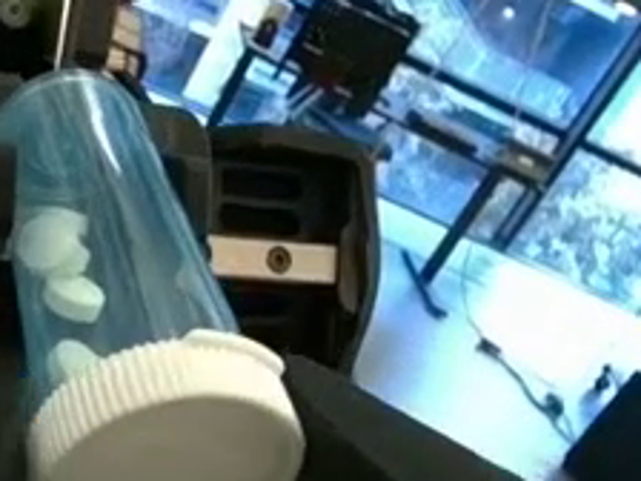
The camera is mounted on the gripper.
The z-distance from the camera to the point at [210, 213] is 22 cm.
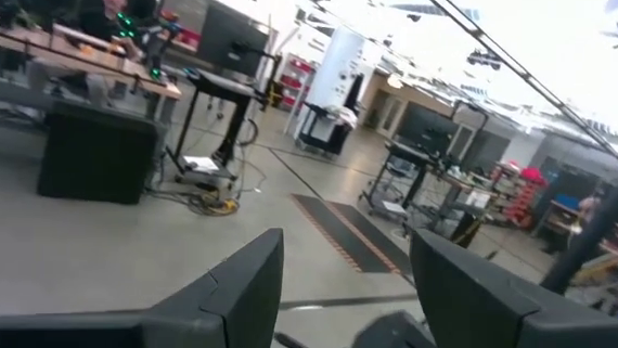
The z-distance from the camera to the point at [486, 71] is 485 cm.
